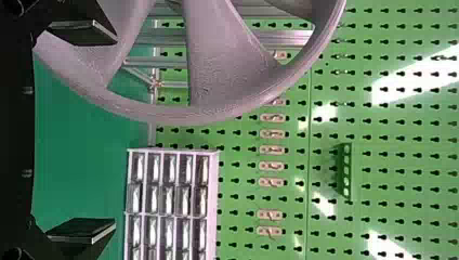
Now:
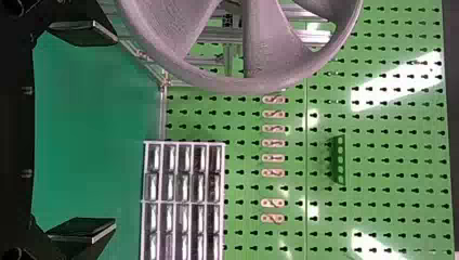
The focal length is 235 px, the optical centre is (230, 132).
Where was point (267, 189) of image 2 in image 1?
[264, 199]
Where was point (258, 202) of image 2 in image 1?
[253, 213]
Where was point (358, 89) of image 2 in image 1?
[371, 89]
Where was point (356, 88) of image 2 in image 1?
[369, 88]
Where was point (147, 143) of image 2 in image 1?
[131, 151]
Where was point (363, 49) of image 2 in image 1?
[378, 43]
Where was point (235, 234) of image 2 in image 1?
[228, 246]
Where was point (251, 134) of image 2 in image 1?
[248, 140]
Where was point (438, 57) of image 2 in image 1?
out of view
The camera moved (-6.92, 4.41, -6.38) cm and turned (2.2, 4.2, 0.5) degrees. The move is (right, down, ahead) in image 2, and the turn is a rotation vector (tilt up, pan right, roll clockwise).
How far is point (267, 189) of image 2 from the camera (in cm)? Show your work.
In image 1: (264, 199)
Lens distortion: small
Corrected for the turn = (264, 199) rotated by (-2.2, -4.2, -0.5) degrees = (247, 208)
Shift in x = 247 − 267 = -20 px
Pixels from centre = 247 − 230 = 17 px
Depth = (focal length × move right − pixels from centre × move ahead) ÷ shift = (235 × (-6.92) − 17 × (-6.38)) ÷ (-20) = (-1626.2 − (-108.46)) ÷ (-20) = -1517.74 ÷ (-20) = 75.9 cm
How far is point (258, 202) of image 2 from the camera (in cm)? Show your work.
In image 1: (253, 213)
Lens distortion: small
Corrected for the turn = (253, 213) rotated by (-2.2, -4.2, -0.5) degrees = (237, 223)
Shift in x = 237 − 258 = -21 px
Pixels from centre = 237 − 230 = 7 px
Depth = (focal length × move right − pixels from centre × move ahead) ÷ shift = (235 × (-6.92) − 7 × (-6.38)) ÷ (-21) = (-1626.2 − (-44.66)) ÷ (-21) = -1581.54 ÷ (-21) = 75.3 cm
